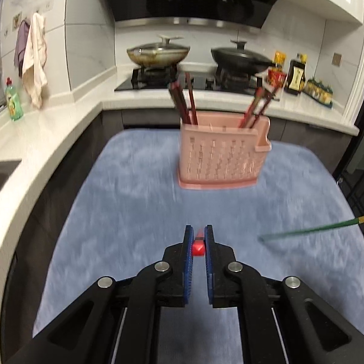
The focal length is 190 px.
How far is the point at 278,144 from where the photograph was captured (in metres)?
0.557

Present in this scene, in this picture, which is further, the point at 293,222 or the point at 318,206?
the point at 318,206

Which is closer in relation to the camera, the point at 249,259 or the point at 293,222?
the point at 249,259

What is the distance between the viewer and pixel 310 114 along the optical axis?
662 millimetres

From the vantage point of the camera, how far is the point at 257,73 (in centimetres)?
76.0

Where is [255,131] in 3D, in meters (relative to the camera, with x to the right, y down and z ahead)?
(0.130, -0.091, 0.307)

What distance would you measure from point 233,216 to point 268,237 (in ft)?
0.271

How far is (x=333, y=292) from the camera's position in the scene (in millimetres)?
212

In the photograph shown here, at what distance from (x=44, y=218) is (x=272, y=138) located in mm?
915

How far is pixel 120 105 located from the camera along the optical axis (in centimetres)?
66.1

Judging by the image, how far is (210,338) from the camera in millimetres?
190

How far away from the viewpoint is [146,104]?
66.4 cm

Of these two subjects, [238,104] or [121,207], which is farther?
[238,104]

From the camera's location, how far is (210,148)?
0.328 meters

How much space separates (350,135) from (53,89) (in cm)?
152.4

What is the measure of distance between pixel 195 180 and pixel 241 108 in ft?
1.471

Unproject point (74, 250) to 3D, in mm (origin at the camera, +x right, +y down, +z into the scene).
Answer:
(-196, 121, 278)
